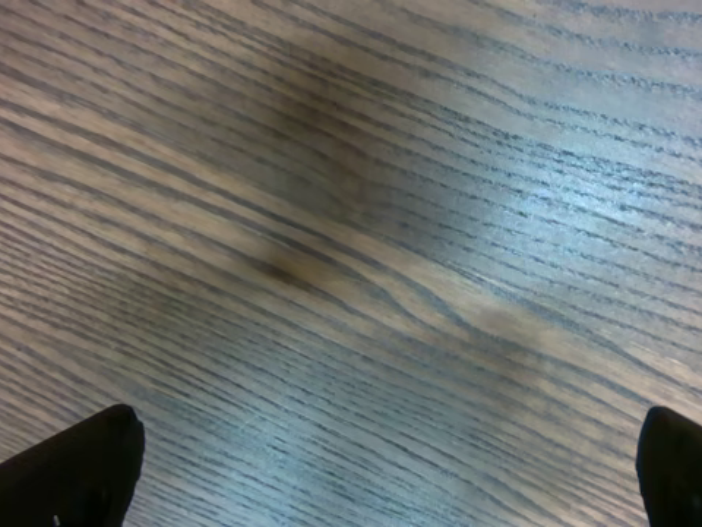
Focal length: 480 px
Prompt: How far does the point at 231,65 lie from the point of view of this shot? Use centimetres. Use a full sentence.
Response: The point at 231,65 appears at a camera distance of 13.5 cm.

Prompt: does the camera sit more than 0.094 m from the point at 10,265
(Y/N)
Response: Y

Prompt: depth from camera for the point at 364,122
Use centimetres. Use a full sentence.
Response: The camera is separated from the point at 364,122 by 13.2 cm.

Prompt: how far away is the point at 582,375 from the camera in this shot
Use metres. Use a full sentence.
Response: Looking through the camera, the point at 582,375 is about 0.134 m away.

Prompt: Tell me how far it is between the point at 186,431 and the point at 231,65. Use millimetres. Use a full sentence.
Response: A string stretched from the point at 186,431 to the point at 231,65 would measure 111 mm.

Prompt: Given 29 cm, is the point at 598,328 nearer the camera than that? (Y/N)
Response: Y

